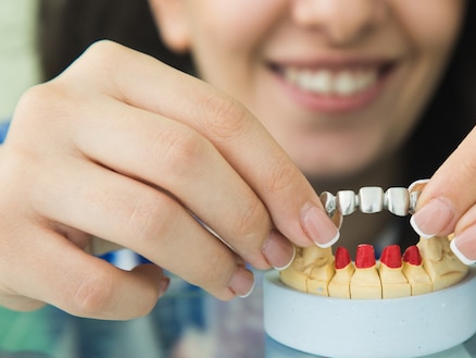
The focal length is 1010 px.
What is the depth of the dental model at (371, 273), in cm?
29.6
